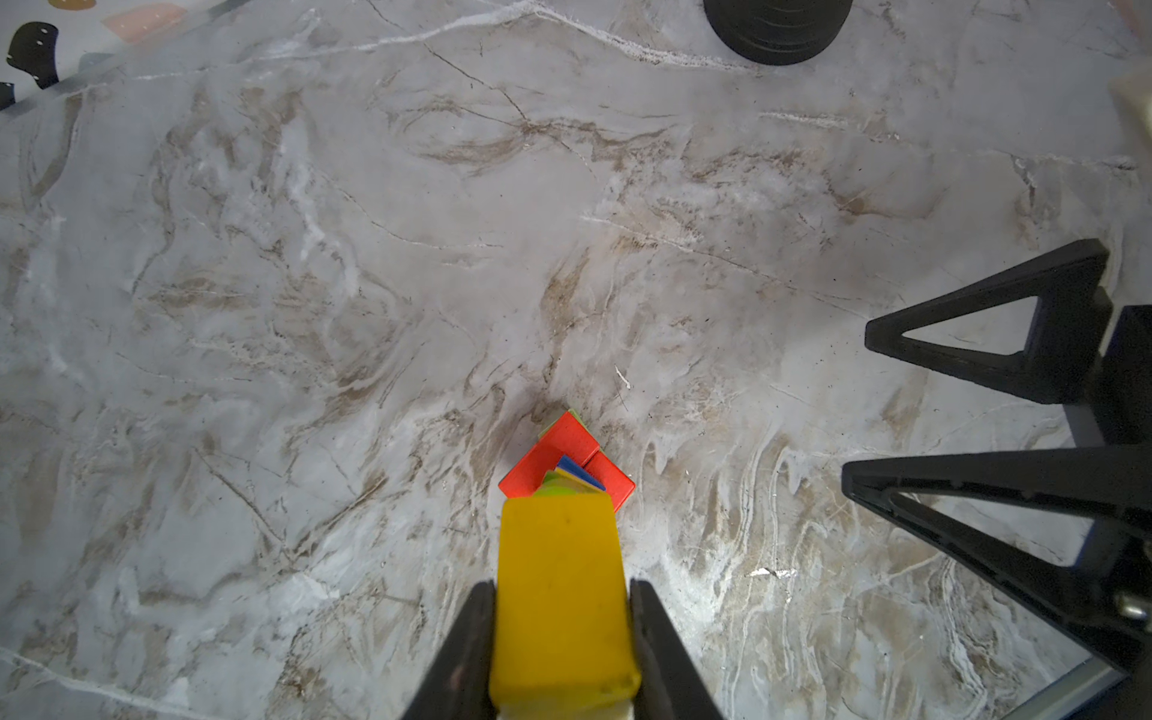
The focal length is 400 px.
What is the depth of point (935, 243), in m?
0.303
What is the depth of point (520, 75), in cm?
32.0
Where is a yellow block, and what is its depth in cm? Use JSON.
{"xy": [566, 671], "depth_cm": 7.9}
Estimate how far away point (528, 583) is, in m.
0.092
